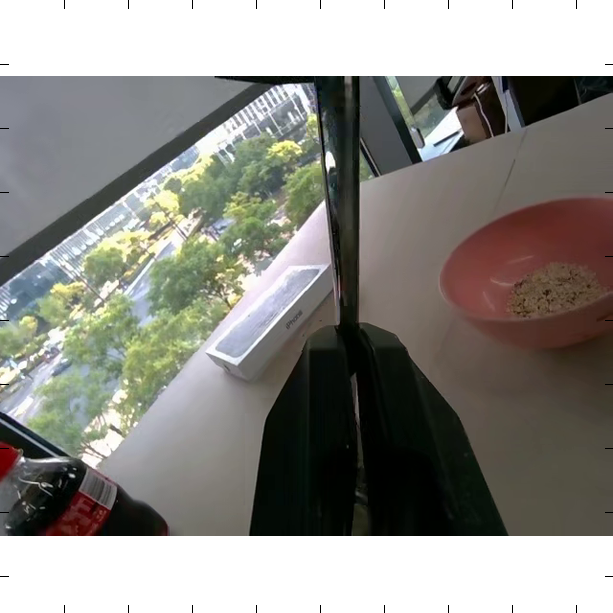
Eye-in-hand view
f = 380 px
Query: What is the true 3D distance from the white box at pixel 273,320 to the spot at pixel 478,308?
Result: 22.9 centimeters.
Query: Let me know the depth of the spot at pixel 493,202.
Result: 42.0 centimeters.
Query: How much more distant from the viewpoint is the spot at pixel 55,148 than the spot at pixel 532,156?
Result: 12.8 centimeters.
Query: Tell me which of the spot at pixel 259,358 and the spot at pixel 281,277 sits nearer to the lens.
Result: The spot at pixel 259,358.
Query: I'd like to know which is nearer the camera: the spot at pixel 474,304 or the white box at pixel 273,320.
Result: The spot at pixel 474,304.
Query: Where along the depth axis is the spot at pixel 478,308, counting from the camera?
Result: 28.2 centimeters.
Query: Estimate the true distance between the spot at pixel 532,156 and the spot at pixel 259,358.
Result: 38.0 centimeters.
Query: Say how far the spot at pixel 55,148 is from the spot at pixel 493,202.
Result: 60.8 centimeters.
